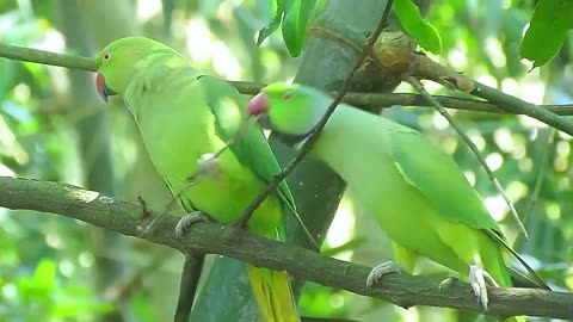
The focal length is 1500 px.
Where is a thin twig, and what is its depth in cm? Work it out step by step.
Position in the image: (470, 147)
Edge pixels: (413, 76), (528, 239)
Size in the image = √((528 − 413)² + (239 − 76)²) = 199 px
Real size ≈ 15.0 cm
Depth = focal length × real size ÷ size in the image = 1500 × 15.0 ÷ 199 = 113.1 cm
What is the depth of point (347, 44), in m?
1.185
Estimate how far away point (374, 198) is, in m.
1.110
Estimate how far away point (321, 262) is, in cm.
98.9
